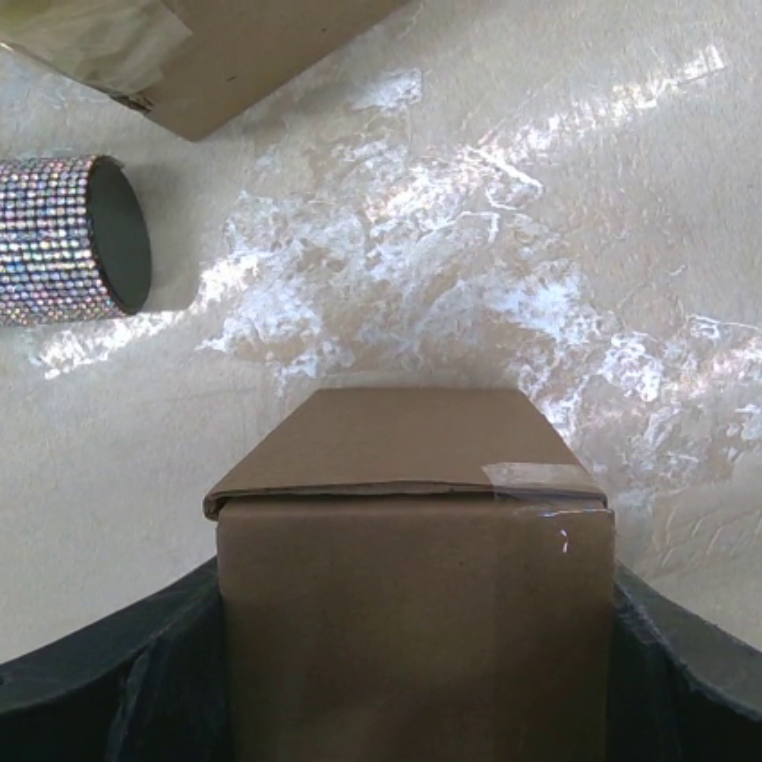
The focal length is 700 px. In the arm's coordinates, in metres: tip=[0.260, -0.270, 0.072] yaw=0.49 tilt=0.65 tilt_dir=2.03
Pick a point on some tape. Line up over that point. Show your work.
Tape: pixel (533, 479)
Where the gripper would land: (424, 551)
Offset right in the image ≈ 0.018 m
Offset up in the image ≈ 0.023 m
Image right, in the arm's axes = (cos(yaw), sin(yaw)) = (cos(0.49), sin(0.49)) = (0.882, 0.471)
Image up, in the arm's axes = (-sin(yaw), cos(yaw)) = (-0.471, 0.882)
Move = offset right × image right + offset up × image up = 0.018 × (0.882, 0.471) + 0.023 × (-0.471, 0.882) = (0.005, 0.029) m
Target = tip + move = (0.260, -0.270) + (0.005, 0.029) = (0.265, -0.241) m
Length of the move = √(0.005² + 0.029²) = 0.029 m
Already lined up (within 0.02 m)? 0.029 ≥ 0.02, so no
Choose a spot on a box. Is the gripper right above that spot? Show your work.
Box: pixel (407, 458)
Where the gripper would land: (424, 551)
Offset right in the image ≈ -0.002 m
Offset up in the image ≈ 0.025 m
Image right, in the arm's axes = (cos(yaw), sin(yaw)) = (cos(0.49), sin(0.49)) = (0.882, 0.471)
Image up, in the arm's axes = (-sin(yaw), cos(yaw)) = (-0.471, 0.882)
Move = offset right × image right + offset up × image up = -0.002 × (0.882, 0.471) + 0.025 × (-0.471, 0.882) = (-0.014, 0.021) m
Target = tip + move = (0.260, -0.270) + (-0.014, 0.021) = (0.246, -0.249) m
Length of the move = √((-0.014)² + 0.021²) = 0.025 m
Lined up (within 0.02 m)? 0.025 ≥ 0.02, so no
